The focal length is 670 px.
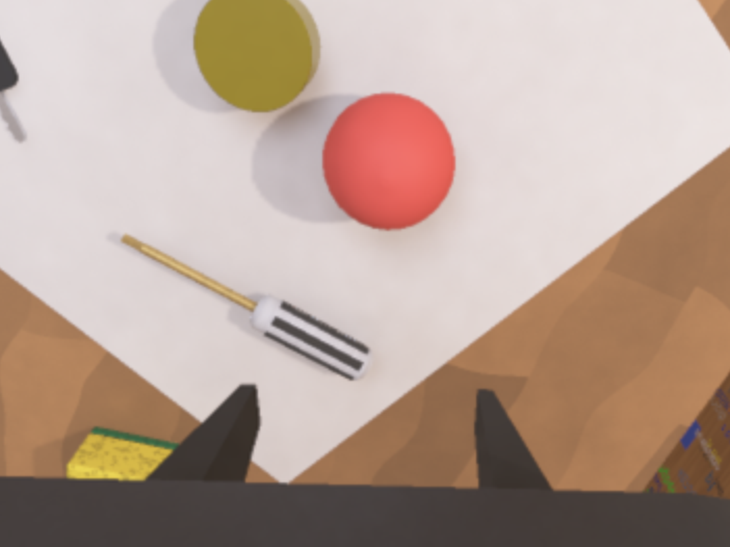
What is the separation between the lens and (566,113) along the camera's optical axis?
30.5cm

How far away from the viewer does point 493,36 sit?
29.6cm

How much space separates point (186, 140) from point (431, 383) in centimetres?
17.8

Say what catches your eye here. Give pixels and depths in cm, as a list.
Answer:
- ball (387, 161): 26.4 cm
- screwdriver (281, 321): 33.9 cm
- cylinder (256, 46): 28.1 cm

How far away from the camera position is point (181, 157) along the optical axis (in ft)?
1.08

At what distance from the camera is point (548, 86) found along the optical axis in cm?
30.1

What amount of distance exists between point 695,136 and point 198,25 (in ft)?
0.72

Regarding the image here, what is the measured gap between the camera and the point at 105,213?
1.129 feet

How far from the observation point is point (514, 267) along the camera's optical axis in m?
0.34

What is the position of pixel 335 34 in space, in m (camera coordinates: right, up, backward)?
(-0.011, 0.102, -0.301)

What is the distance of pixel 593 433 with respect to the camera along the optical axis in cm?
37.6

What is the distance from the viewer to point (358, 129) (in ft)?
0.88

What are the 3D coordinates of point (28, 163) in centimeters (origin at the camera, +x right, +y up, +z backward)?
(-15.9, 5.1, -33.7)

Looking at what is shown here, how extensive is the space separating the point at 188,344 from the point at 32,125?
0.418ft
